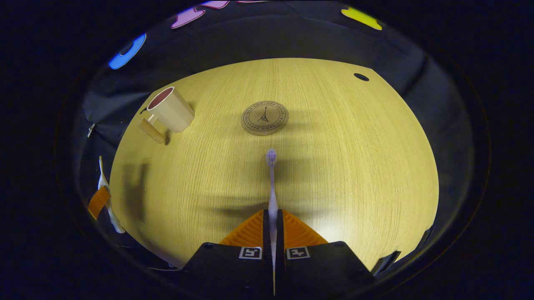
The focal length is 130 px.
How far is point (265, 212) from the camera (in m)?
0.130
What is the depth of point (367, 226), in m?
0.135
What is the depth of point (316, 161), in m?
0.198
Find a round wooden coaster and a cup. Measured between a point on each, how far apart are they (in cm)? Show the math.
Round wooden coaster: pixel (265, 116), depth ≈ 24.8 cm
Cup: pixel (169, 108), depth ≈ 19.8 cm
Gap in the image plane ≈ 19.2 cm
Depth gap = 24.8 - 19.8 = 5.0 cm
Straight-line distance = √(gap in the image plane² + depth gap²) = √(19.2² + 5.0²) = 19.8 cm
